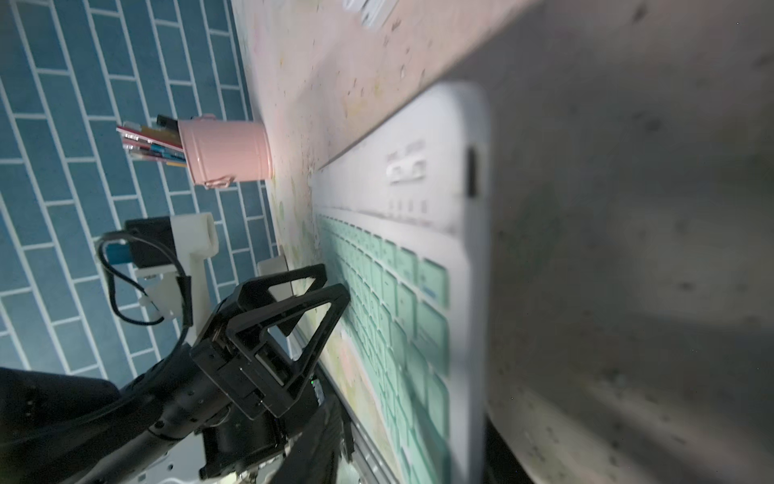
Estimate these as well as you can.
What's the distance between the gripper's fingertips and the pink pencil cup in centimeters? 44.8 cm from the fingertips.
